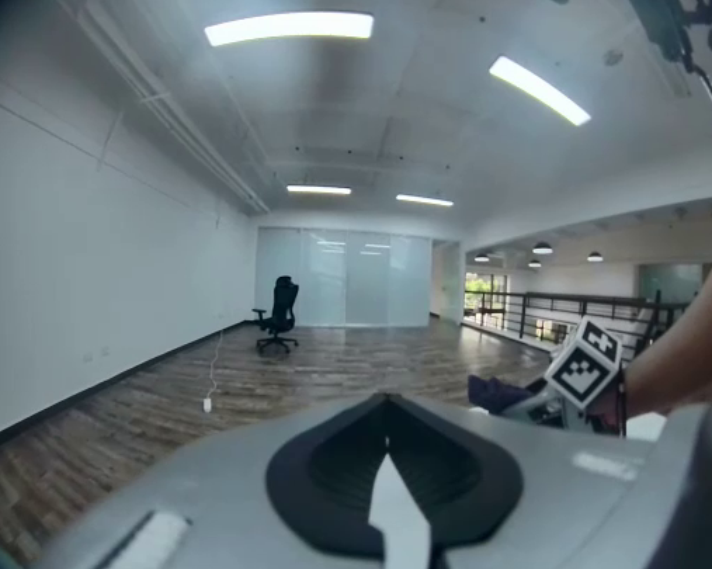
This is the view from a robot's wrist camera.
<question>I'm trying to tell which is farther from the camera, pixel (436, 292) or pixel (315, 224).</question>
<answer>Pixel (436, 292).</answer>
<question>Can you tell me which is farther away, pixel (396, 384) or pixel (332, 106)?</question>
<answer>Pixel (332, 106).</answer>
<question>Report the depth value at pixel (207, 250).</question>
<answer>Approximately 10.1 ft.</answer>
